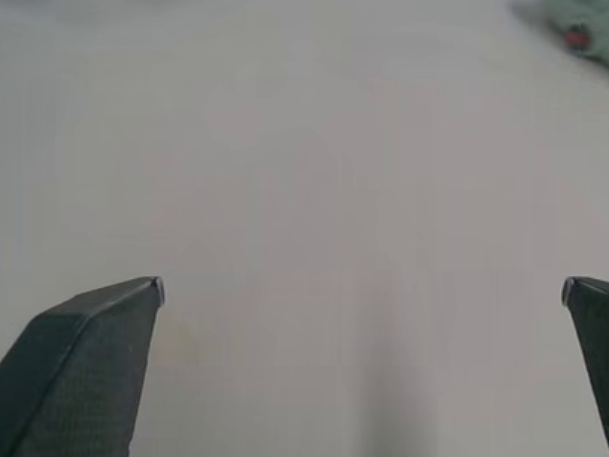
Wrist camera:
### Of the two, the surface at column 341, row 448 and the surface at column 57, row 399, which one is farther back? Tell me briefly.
The surface at column 341, row 448.

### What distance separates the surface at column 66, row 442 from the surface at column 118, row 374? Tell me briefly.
Close to 1.6 cm.

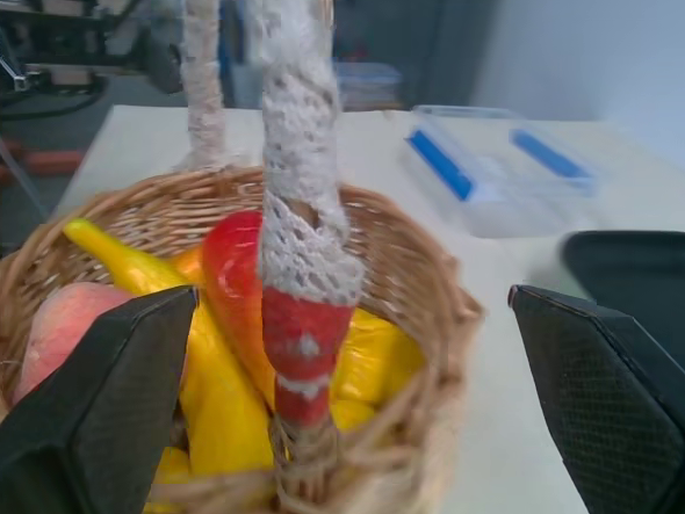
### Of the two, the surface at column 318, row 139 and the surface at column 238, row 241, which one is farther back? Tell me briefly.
The surface at column 238, row 241.

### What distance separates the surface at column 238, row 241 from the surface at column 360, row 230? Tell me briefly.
Close to 6.8 cm.

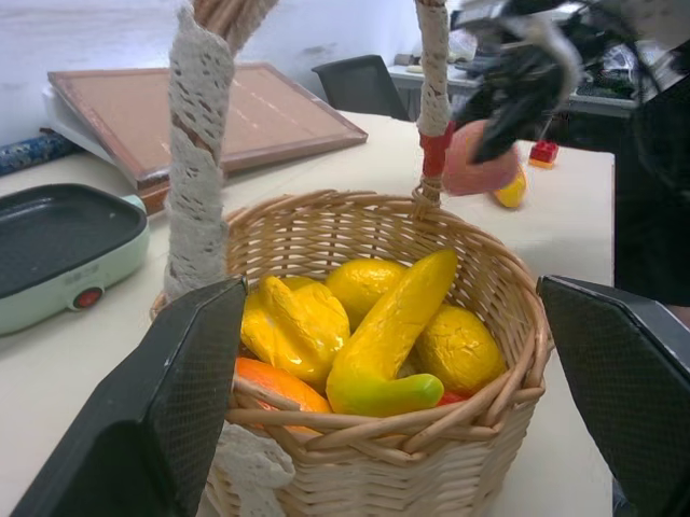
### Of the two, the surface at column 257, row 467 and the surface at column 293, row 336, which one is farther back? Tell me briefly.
The surface at column 293, row 336.

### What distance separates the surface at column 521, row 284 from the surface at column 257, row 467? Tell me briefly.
Close to 15.7 cm.

